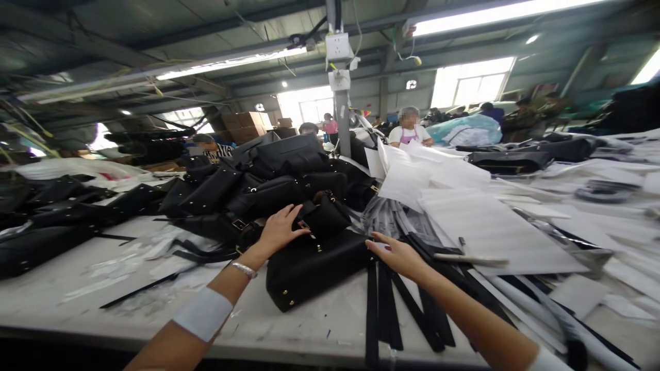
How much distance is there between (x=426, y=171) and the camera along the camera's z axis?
71.6 cm

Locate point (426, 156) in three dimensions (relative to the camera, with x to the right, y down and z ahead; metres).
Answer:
(0.518, -0.201, 0.823)

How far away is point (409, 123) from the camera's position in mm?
1677

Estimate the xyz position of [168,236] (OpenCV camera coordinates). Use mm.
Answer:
(-679, 291, 689)

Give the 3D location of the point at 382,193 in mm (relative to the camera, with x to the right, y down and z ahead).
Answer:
(216, 37, 609)

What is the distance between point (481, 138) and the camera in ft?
5.270

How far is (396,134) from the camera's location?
1.710 metres

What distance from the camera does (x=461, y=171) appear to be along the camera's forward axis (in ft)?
2.374

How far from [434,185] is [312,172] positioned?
1.693ft

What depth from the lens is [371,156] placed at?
2.355 feet

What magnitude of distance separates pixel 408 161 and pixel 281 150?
0.581 m

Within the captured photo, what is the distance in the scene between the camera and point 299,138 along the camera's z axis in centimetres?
70.5

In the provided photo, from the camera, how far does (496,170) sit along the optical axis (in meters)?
0.886

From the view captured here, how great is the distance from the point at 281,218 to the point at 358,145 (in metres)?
0.687

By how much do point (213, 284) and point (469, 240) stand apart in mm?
610

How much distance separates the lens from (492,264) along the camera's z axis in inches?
14.63
